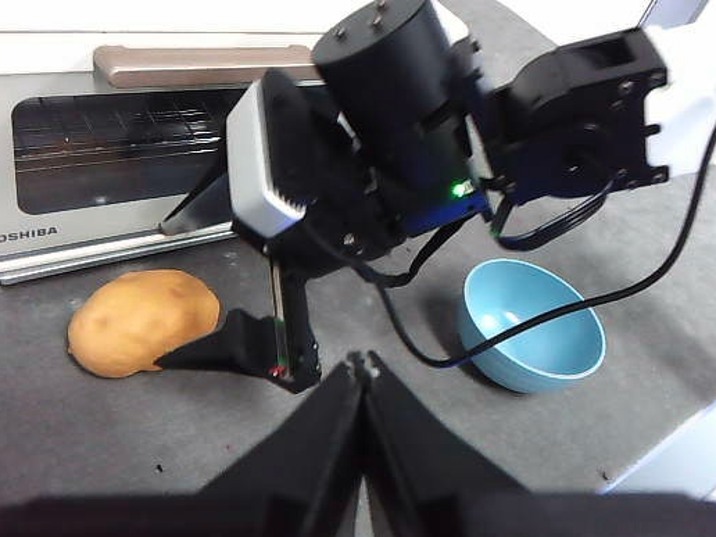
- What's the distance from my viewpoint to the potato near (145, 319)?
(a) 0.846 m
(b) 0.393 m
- b
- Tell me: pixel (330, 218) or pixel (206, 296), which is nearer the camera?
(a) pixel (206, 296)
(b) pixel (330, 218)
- b
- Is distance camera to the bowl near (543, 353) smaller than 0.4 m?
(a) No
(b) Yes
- a
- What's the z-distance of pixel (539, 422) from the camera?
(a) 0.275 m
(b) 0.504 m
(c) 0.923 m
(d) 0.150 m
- b
